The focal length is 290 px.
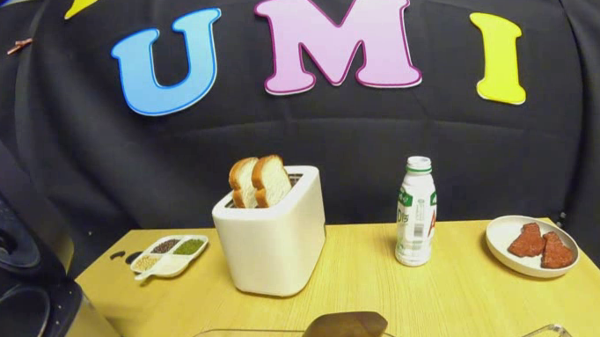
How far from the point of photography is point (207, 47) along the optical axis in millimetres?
622

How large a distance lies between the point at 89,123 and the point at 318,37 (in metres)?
0.64

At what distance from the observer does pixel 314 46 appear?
616 mm

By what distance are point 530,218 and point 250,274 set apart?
0.60m

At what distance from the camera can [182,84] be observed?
64.7 cm

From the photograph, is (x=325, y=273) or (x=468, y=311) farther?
(x=325, y=273)

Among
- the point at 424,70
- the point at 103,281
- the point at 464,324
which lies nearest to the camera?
the point at 464,324

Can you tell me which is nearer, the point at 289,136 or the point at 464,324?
the point at 464,324

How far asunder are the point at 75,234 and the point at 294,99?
79.4 cm

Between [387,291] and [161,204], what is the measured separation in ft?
2.06

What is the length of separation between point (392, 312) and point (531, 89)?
770 mm

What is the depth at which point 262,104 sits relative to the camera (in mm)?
660

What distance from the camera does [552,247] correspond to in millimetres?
361

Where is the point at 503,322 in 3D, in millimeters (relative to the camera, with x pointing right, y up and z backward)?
(281, -218, -256)

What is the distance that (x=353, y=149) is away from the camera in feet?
2.21

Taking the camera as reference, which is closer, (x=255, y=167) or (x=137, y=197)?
(x=255, y=167)

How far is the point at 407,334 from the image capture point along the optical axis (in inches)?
11.12

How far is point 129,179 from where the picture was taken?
691 millimetres

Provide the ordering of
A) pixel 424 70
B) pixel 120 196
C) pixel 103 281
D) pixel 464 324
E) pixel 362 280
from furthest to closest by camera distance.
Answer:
pixel 120 196
pixel 424 70
pixel 103 281
pixel 362 280
pixel 464 324

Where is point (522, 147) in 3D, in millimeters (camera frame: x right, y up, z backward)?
(611, 110, -619)

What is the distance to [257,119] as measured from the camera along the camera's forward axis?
67.0cm

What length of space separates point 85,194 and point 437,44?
3.444 ft

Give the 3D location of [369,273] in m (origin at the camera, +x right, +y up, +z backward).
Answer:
(0.118, -0.196, -0.435)
